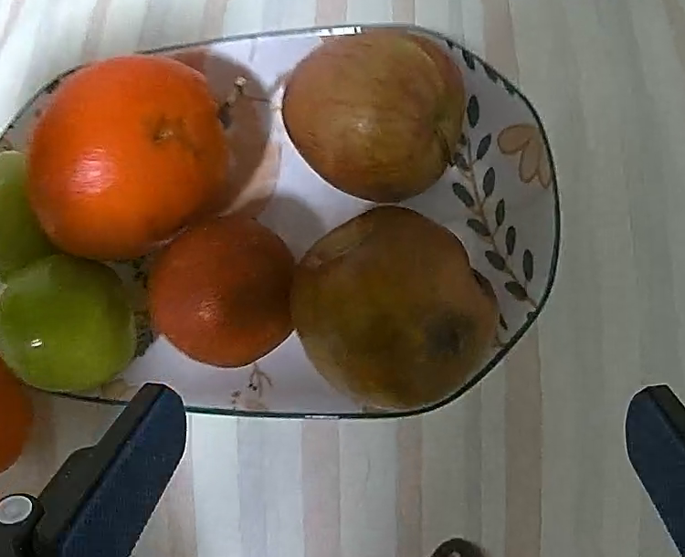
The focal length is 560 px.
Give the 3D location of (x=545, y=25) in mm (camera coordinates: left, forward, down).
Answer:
(-96, 239, -122)

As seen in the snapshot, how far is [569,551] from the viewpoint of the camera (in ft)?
0.66

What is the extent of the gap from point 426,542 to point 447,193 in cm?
14.5

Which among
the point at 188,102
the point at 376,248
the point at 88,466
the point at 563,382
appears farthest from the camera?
the point at 563,382

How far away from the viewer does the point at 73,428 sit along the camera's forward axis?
9.80 inches

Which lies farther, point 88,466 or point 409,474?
point 409,474

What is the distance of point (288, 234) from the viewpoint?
23.6cm

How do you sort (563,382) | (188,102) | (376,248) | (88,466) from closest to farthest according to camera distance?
(88,466) < (376,248) < (188,102) < (563,382)

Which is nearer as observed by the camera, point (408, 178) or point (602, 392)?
point (408, 178)

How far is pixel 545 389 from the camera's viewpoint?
0.21 meters

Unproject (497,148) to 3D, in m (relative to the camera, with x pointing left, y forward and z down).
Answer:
(-0.062, 0.216, -0.052)

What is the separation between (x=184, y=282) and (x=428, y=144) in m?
0.09

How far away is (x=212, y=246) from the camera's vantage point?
0.624ft

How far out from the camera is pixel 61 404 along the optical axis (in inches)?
9.93

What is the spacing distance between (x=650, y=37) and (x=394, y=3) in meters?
0.13

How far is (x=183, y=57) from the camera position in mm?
239

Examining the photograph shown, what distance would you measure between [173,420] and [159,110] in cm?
11.7

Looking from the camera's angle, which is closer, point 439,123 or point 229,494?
point 439,123

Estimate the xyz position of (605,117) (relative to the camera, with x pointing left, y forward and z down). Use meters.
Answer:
(-0.118, 0.227, -0.072)

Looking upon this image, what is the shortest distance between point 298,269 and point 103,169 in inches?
3.01

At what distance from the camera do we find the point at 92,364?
0.20 meters

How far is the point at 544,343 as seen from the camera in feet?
0.71

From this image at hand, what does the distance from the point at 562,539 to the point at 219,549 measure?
0.15m
